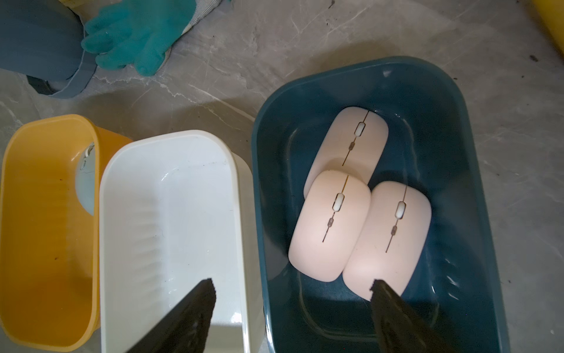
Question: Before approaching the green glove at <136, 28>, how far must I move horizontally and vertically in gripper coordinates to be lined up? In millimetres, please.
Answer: 212 millimetres left; 137 millimetres up

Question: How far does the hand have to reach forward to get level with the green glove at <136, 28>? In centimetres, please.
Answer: 26.7 centimetres

